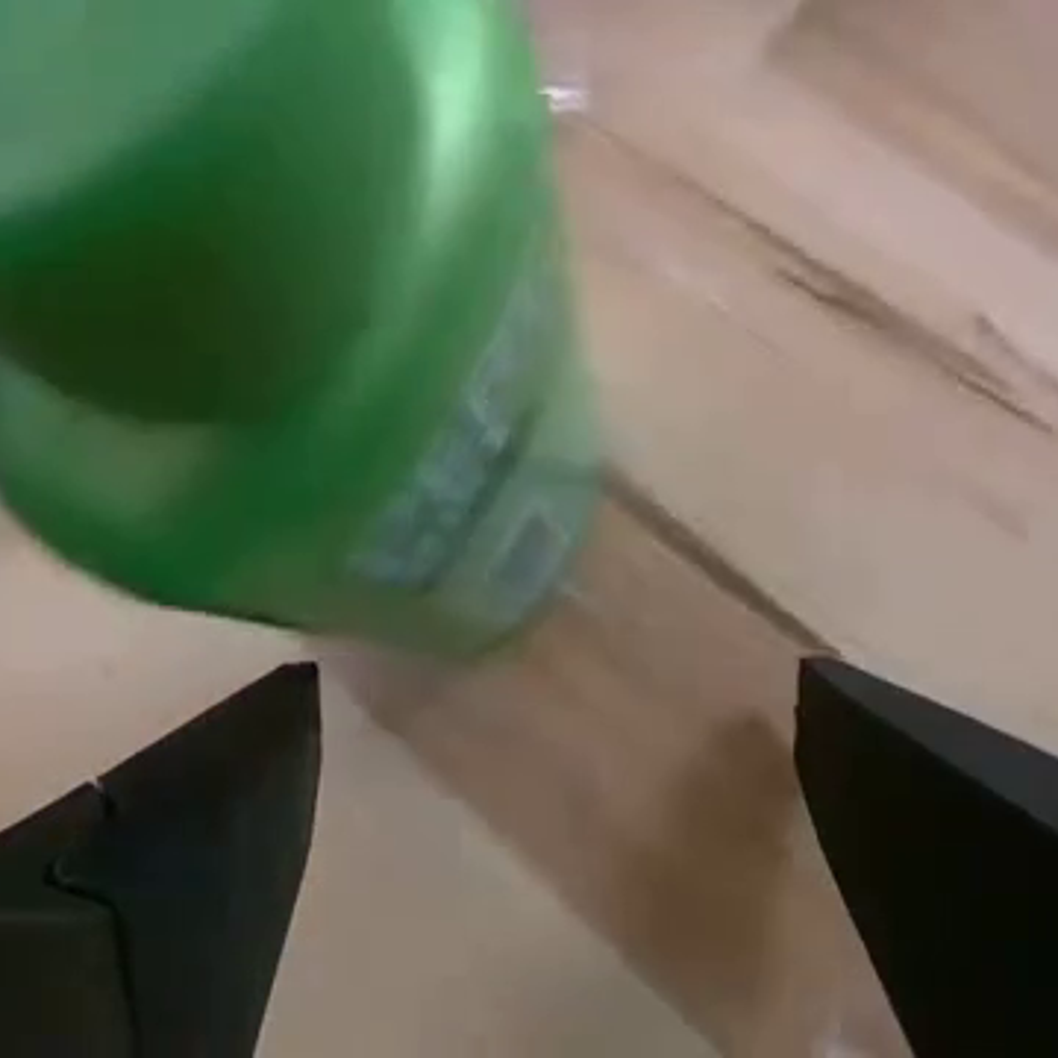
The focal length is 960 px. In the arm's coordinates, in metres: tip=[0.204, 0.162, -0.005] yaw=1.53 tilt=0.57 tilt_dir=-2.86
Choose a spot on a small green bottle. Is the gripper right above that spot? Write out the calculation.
Small green bottle: pixel (260, 324)
Going straight down, the gripper lands at: (592, 696)
Offset right in the image ~ -0.007 m
Offset up in the image ~ 0.017 m
Image right, in the arm's axes = (cos(yaw), sin(yaw)) = (cos(1.53), sin(1.53)) = (0.041, 0.999)
Image up, in the arm's axes = (-sin(yaw), cos(yaw)) = (-0.999, 0.041)
Move = offset right * image right + offset up * image up = -0.007 * (0.041, 0.999) + 0.017 * (-0.999, 0.041) = (-0.017, -0.006) m
Target = tip + move = (0.204, 0.162) + (-0.017, -0.006) = (0.187, 0.156) m
Length of the move = sqrt((-0.017)**2 + (-0.006)**2) = 0.018 m
Lined up (within 0.02 m)? 0.018 < 0.02, so yes
